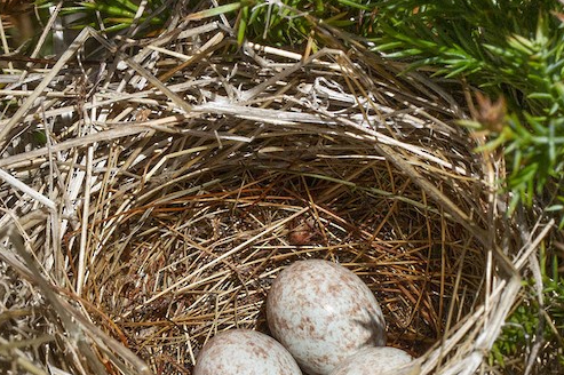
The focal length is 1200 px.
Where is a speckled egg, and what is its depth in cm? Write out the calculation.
Location: (322, 314)
Edges: (272, 284), (380, 344)
Size in pixels = sqrt((380 - 272)^2 + (344 - 284)^2) = 124 px
Real size ≈ 2.0 cm
Depth = focal length * real size / size in pixels = 1200 * 2.0 / 124 = 19.4 cm
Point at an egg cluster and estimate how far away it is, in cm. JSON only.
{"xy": [301, 342], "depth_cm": 19.4}
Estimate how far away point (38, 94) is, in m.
0.167
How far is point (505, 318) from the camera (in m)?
0.155
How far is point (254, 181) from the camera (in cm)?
19.5
